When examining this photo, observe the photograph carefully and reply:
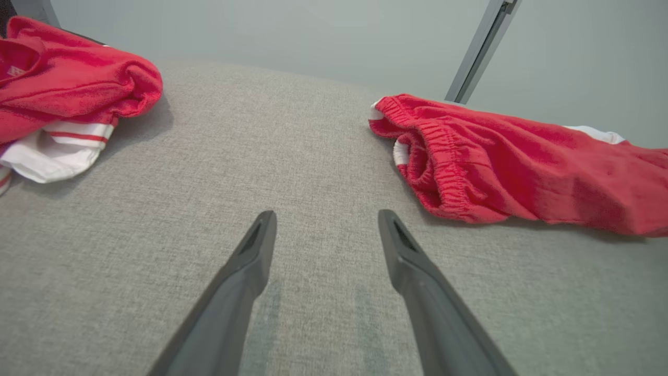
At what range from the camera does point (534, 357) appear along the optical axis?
13.1cm

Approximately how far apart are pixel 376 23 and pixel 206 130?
503mm

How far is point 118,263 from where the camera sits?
132 mm

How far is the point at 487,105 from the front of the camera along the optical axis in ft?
2.20

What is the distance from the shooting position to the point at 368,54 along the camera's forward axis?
23.23 inches

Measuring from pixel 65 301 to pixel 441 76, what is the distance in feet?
2.38

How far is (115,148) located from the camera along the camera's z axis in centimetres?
18.8

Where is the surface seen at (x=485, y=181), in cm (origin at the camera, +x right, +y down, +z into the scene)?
(9.9, -1.2, 16.6)

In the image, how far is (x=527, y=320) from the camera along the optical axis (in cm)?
14.3

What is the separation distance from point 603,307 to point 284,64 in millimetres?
671

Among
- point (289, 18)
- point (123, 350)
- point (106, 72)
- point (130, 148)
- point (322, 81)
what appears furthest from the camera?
point (289, 18)

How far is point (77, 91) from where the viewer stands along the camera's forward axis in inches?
6.05

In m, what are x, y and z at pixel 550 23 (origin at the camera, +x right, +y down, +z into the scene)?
(0.474, -0.385, 0.528)

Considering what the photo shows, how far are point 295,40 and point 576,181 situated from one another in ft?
1.96

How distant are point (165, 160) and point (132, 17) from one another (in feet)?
2.05

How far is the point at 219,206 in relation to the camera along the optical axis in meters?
0.16

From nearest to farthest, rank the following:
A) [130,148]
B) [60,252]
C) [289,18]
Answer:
[60,252] < [130,148] < [289,18]

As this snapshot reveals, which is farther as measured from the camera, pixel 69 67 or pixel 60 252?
pixel 69 67

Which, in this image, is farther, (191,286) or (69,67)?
(69,67)

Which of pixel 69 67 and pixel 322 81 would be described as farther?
pixel 322 81

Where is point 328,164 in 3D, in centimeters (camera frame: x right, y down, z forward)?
(-0.4, -2.8, 20.6)

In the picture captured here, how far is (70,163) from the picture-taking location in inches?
6.30

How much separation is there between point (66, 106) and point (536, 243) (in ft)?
1.07
